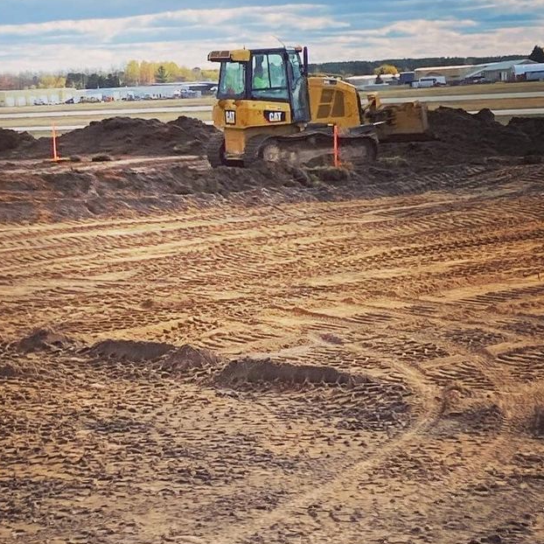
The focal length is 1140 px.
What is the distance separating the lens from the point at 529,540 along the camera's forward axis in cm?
659

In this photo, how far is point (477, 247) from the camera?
1791cm

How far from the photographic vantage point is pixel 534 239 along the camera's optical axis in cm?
1846

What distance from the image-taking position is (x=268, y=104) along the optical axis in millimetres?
27445

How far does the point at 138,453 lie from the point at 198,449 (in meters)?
0.43

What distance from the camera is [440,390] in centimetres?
967

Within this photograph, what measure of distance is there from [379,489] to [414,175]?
22571mm

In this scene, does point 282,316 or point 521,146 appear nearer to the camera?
point 282,316

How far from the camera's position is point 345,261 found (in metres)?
16.8

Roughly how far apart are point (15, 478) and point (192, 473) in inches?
47.5

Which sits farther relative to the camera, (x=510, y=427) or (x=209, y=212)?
(x=209, y=212)

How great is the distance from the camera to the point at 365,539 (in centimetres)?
661

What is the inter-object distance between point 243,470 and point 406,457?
114 centimetres

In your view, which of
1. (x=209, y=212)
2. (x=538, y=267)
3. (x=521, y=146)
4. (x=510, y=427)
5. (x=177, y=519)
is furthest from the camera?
(x=521, y=146)

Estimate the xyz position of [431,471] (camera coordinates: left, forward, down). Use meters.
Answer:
(-1.06, 7.70, 1.33)

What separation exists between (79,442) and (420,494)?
8.76 feet

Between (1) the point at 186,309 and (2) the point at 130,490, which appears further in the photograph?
(1) the point at 186,309

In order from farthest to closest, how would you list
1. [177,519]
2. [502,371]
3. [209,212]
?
[209,212], [502,371], [177,519]

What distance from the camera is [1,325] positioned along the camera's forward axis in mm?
12712

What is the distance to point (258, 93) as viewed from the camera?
27301 mm

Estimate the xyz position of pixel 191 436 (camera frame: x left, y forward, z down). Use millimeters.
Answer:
(601, 8575, 1233)

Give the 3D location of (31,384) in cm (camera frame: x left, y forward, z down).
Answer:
(216, 1019, 101)

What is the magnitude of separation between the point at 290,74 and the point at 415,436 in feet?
65.7
